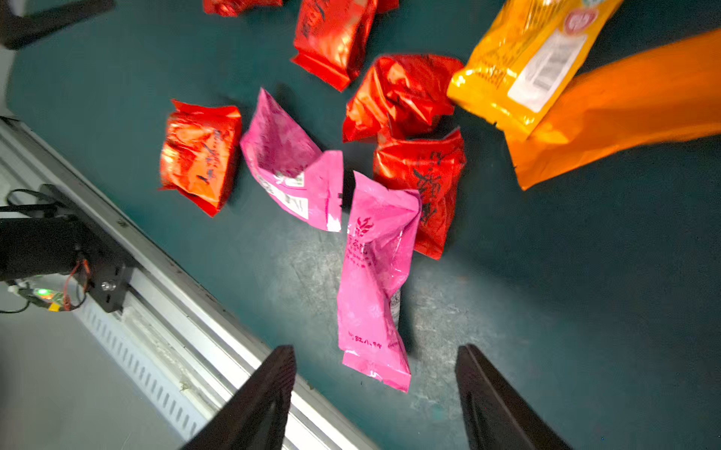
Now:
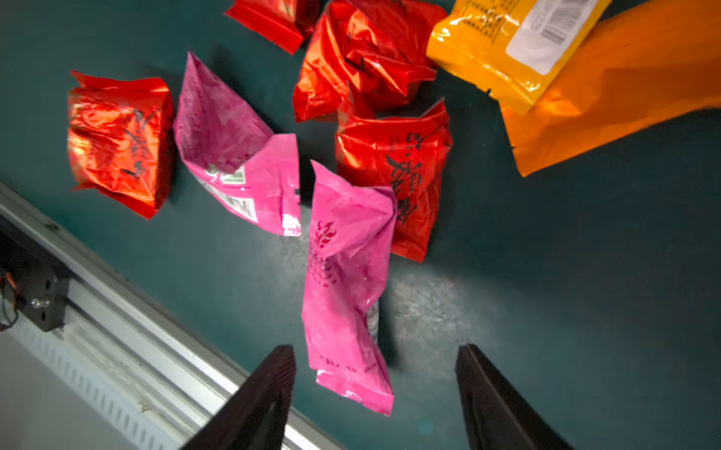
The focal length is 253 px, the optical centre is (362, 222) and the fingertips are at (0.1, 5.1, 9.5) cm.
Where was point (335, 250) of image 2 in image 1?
[372, 237]
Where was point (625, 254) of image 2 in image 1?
[611, 260]
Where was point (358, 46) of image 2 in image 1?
[395, 88]
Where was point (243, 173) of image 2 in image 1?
[302, 178]
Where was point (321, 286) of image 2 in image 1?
[359, 267]
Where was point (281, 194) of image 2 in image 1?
[328, 196]
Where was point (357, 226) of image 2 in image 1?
[390, 220]
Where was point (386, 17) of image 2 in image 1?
[417, 68]
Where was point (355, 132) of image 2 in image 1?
[390, 150]
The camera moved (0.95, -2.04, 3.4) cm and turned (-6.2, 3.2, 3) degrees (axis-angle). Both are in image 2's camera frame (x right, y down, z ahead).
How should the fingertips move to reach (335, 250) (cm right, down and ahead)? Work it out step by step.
In image 1: (372, 237)
Lens distortion: small
Corrected for the turn = (372, 237) rotated by (6.2, -3.2, -3) degrees = (358, 209)
Parallax in y = 209 - 250 = -41 px
Pixels from centre = 209 - 222 = -13 px
Depth = (focal length · move down - pixels from centre · move ahead) / parallax = (253 · (-2.04) - (-13) · 3.4) / (-41) = (-516.12 - (-44.2)) / (-41) = -471.92 / (-41) = 11.5 cm
Right of the camera = (x - centre x) · depth / focal length = (335 - 362) · 11.5 / 253 = -1.2 cm
Down from the camera = (y - centre y) · depth / focal length = (250 - 222) · 11.5 / 253 = 1.3 cm
From the fingertips = (right, down, depth) - fingertips = (-1.2, 1.3, 11.5) - (0.1, 5.1, 9.5) = (-1.3, -3.8, 2.0) cm
Would the fingertips close on that exact spot? no
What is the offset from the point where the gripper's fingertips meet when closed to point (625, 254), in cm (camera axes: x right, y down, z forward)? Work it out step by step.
In image 1: (611, 260)
Lens distortion: small
Corrected for the turn = (611, 260) rotated by (6.2, -3.2, -3) degrees = (584, 219)
Parallax in x = 584 - 625 = -41 px
Pixels from centre = 584 - 362 = 222 px
Depth = (focal length · move right - pixels from centre · move ahead) / parallax = (253 · 0.95 - 222 · 3.4) / (-41) = (240.35 - 754.8) / (-41) = -514.45 / (-41) = 12.5 cm
Right of the camera = (x - centre x) · depth / focal length = (625 - 362) · 12.5 / 253 = 13.0 cm
Down from the camera = (y - centre y) · depth / focal length = (254 - 222) · 12.5 / 253 = 1.6 cm
From the fingertips = (right, down, depth) - fingertips = (13.0, 1.6, 12.5) - (0.1, 5.1, 9.5) = (12.9, -3.5, 3.0) cm
Would the fingertips close on that exact spot? no
